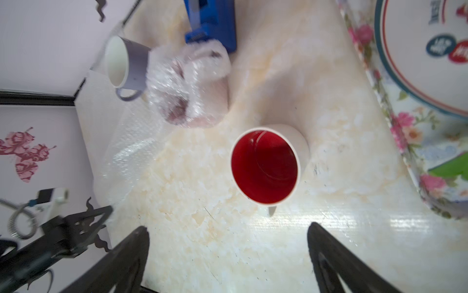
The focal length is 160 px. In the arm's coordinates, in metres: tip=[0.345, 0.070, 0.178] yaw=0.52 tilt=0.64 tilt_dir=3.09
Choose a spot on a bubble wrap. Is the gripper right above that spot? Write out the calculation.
Bubble wrap: pixel (186, 75)
Going straight down, the gripper lands at: (293, 164)
Offset right in the image ≈ -0.116 m
Offset up in the image ≈ 0.112 m
Image right, in the arm's axes = (cos(yaw), sin(yaw)) = (cos(0.52), sin(0.52)) = (0.868, 0.497)
Image up, in the arm's axes = (-sin(yaw), cos(yaw)) = (-0.497, 0.868)
Move = offset right × image right + offset up × image up = -0.116 × (0.868, 0.497) + 0.112 × (-0.497, 0.868) = (-0.156, 0.040) m
New position = tip + move = (0.345, 0.070) + (-0.156, 0.040) = (0.189, 0.110) m
Distance to move = √((-0.156)² + 0.040²) = 0.161 m
Lined up (within 0.02 m)? 0.161 ≥ 0.02, so no
